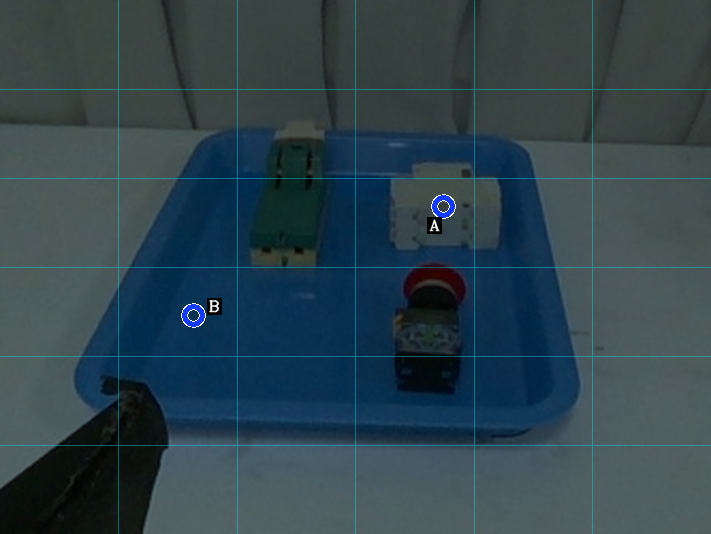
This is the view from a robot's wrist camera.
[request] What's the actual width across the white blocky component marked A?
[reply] around 7.5 cm
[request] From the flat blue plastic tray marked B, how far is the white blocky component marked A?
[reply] around 18.0 cm
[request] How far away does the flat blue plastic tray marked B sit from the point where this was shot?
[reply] around 53.3 cm
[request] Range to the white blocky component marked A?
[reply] around 58.5 cm
